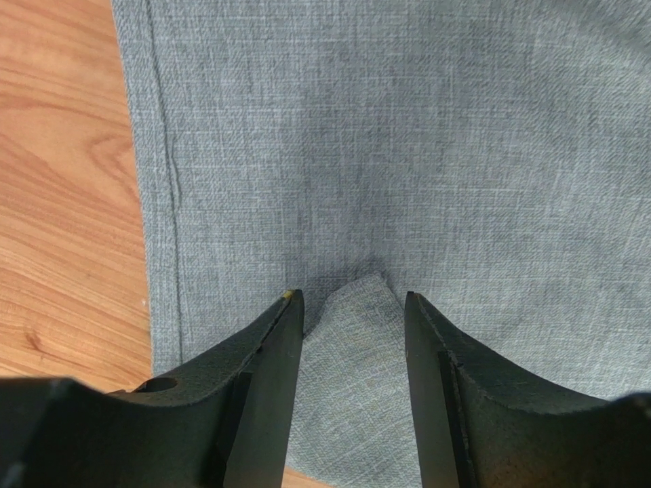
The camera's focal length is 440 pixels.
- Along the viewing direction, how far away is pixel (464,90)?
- 132 millimeters
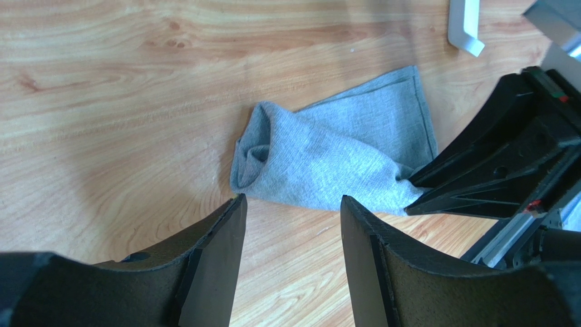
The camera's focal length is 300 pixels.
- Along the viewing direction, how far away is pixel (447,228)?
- 331 millimeters
